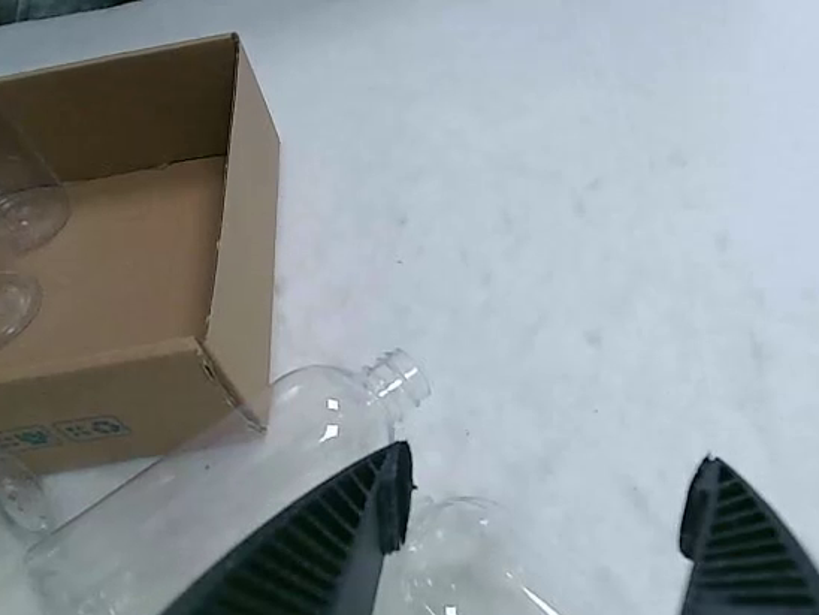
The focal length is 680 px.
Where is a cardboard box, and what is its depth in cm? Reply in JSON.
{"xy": [132, 365], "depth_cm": 18.3}
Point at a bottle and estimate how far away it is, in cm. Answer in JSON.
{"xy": [121, 560], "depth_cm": 20.7}
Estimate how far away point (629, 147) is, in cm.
27.5
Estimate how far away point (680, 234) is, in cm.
24.9
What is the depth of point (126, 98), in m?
0.273
